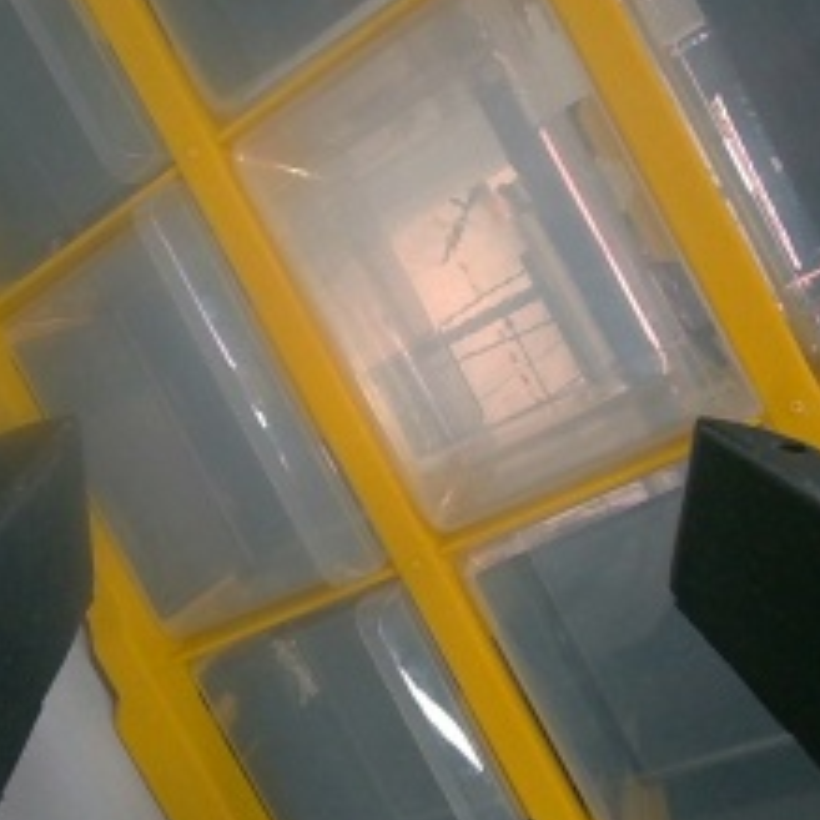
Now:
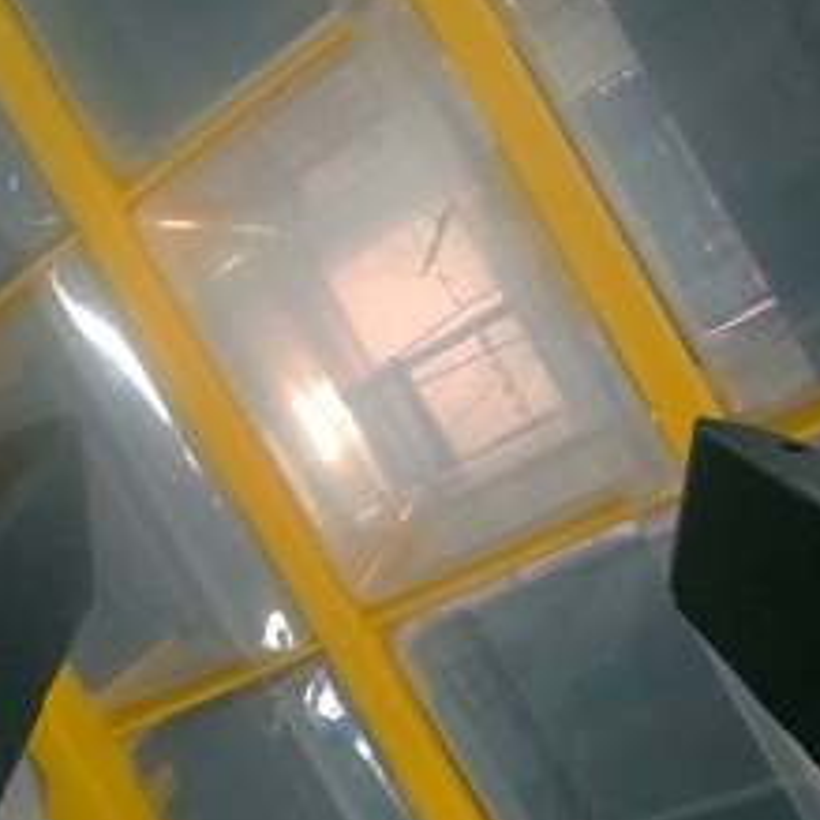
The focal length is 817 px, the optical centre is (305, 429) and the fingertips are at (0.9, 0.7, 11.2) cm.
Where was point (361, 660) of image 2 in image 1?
[434, 586]
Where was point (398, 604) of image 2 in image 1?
[470, 533]
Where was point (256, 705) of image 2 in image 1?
[329, 629]
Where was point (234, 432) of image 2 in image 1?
[323, 368]
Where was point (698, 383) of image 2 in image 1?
[784, 327]
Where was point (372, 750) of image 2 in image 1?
[444, 678]
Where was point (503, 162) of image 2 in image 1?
[590, 110]
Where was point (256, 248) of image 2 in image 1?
[335, 196]
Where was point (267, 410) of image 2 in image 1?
[351, 349]
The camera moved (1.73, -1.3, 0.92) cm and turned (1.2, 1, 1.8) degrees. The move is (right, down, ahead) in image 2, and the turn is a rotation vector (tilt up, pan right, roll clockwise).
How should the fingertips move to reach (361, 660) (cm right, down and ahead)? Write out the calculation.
In image 1: (434, 586)
Lens distortion: small
With the camera's turn undone = (434, 586) rotated by (-1.2, -1, -1.8) degrees = (425, 599)
Shift in x = 425 − 361 = 64 px
Pixels from centre = 425 − 305 = 120 px
Depth = (focal length × move right − pixels from centre × move ahead) / shift = (817 × 1.73 − 120 × 0.92) / 64 = (1413.41 − 110.4) / 64 = 1303.01 / 64 = 20.4 cm
Right of the camera = (x − centre x) × depth / focal length = (361 − 305) × 20.4 / 817 = 1.4 cm
Down from the camera = (y − centre y) × depth / focal length = (660 − 429) × 20.4 / 817 = 5.8 cm
From the fingertips = (right, down, depth) − fingertips = (1.4, 5.8, 20.4) − (0.9, 0.7, 11.2) = (0.5, 5.1, 9.2) cm
Between the fingers? no
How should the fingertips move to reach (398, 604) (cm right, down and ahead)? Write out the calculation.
In image 1: (470, 533)
Lens distortion: small
With the camera's turn undone = (470, 533) rotated by (-1.2, -1, -1.8) degrees = (459, 545)
Shift in x = 459 − 398 = 61 px
Pixels from centre = 459 − 305 = 154 px
Depth = (focal length × move right − pixels from centre × move ahead) / shift = (817 × 1.73 − 154 × 0.92) / 61 = (1413.41 − 141.68) / 61 = 1271.73 / 61 = 20.8 cm
Right of the camera = (x − centre x) × depth / focal length = (398 − 305) × 20.8 / 817 = 2.4 cm
Down from the camera = (y − centre y) × depth / focal length = (604 − 429) × 20.8 / 817 = 4.5 cm
From the fingertips = (right, down, depth) − fingertips = (2.4, 4.5, 20.8) − (0.9, 0.7, 11.2) = (1.5, 3.8, 9.6) cm
Between the fingers? no
